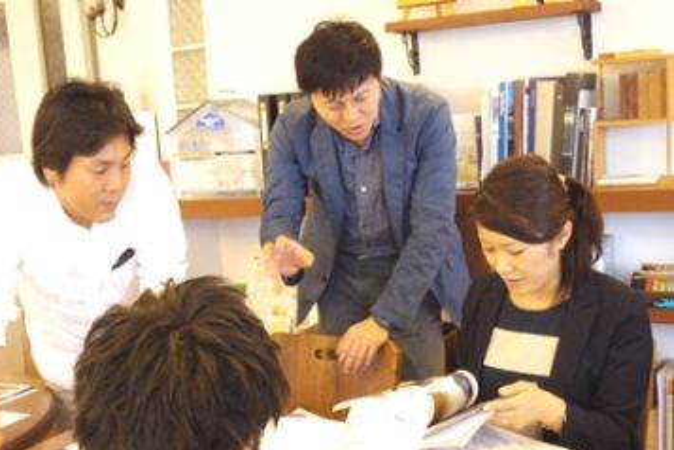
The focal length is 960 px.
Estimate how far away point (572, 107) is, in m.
2.78
